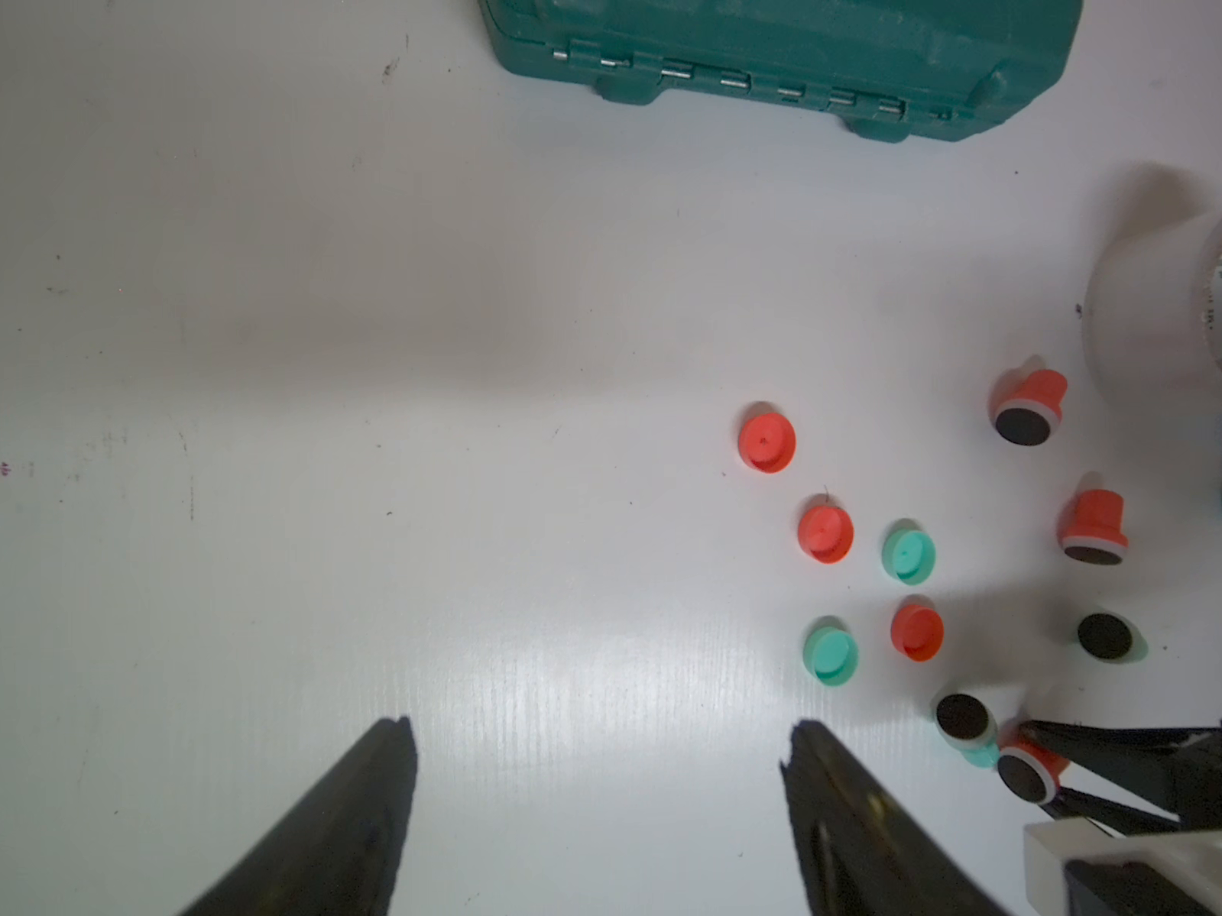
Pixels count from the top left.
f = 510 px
Q1. Is the breadth of the red cap seen at (x=768, y=437) smaller than 1.5cm?
A1. no

Q2. Camera distance of the red cap seen at (x=768, y=437)?
A2. The red cap seen at (x=768, y=437) sits about 24cm away.

Q3. distance camera the tool case seen at (x=931, y=68)
A3. 20cm from the camera.

